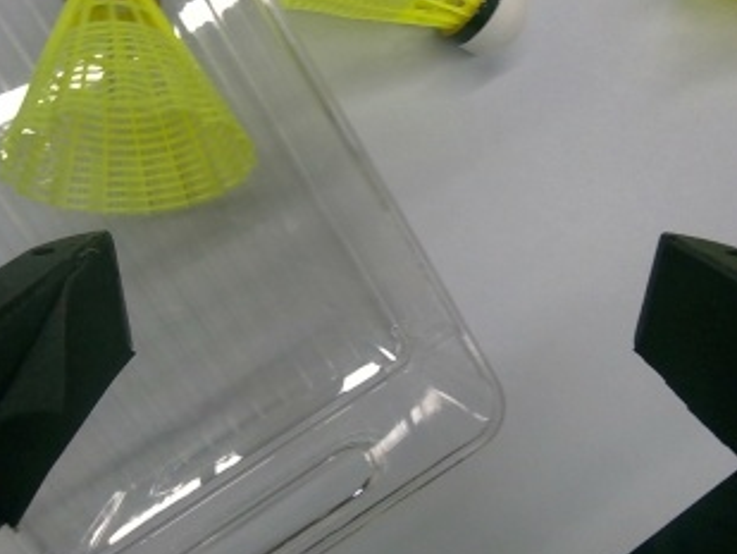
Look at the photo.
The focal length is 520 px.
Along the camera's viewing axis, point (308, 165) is 183 millimetres out.
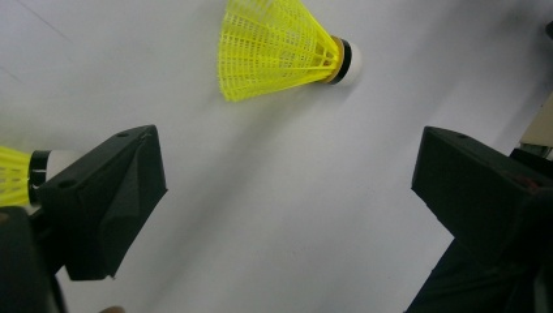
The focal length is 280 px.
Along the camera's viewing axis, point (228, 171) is 167 millimetres out.
